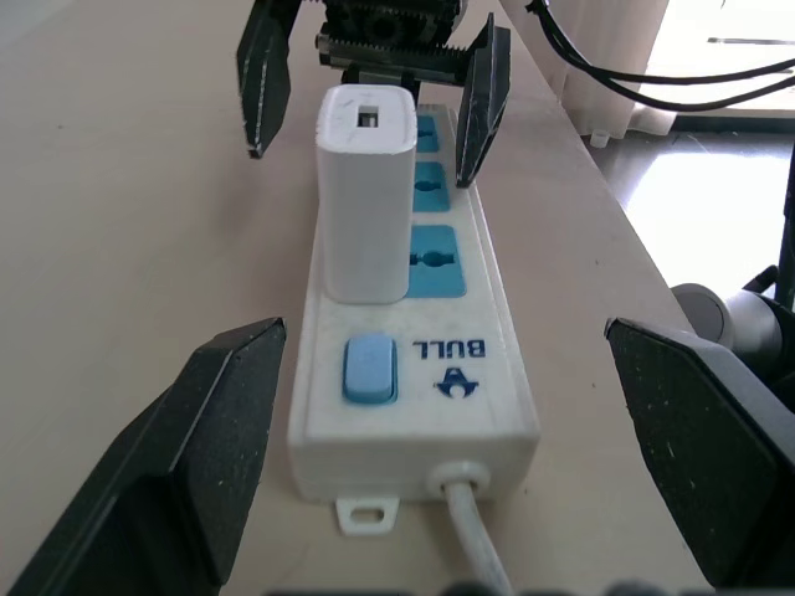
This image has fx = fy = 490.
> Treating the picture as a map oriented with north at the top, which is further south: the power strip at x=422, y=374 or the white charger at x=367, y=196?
the power strip
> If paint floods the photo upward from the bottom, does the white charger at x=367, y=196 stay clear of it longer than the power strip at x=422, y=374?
yes
